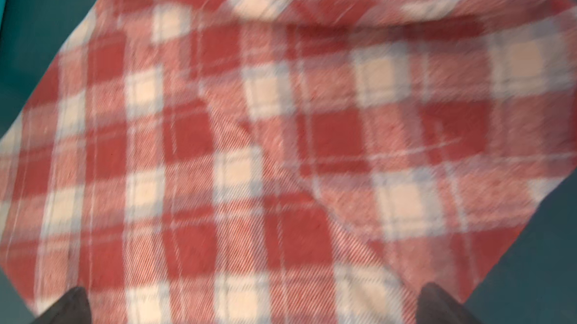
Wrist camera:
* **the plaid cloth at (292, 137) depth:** 11 inches
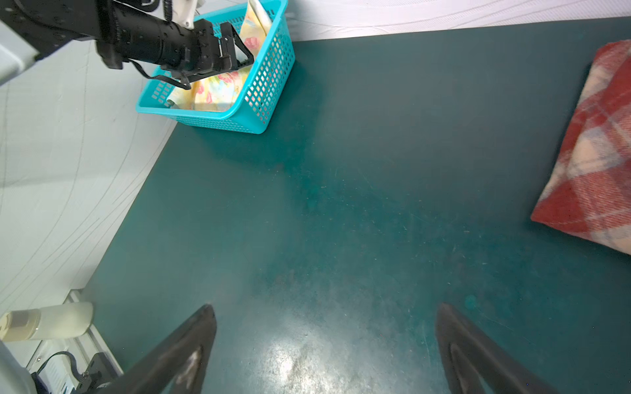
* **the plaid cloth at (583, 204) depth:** 8 inches
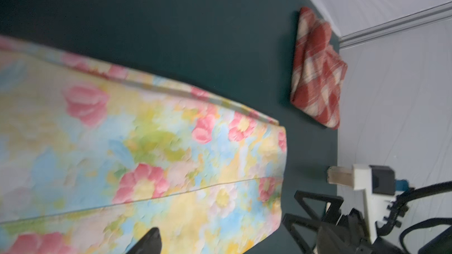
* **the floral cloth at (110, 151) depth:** 6 inches
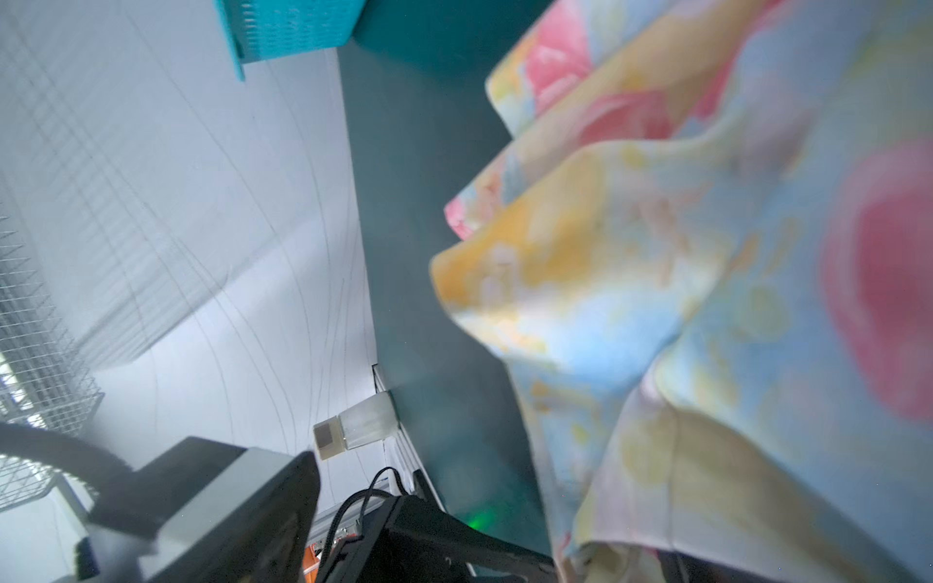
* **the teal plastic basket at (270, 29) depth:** 10 inches
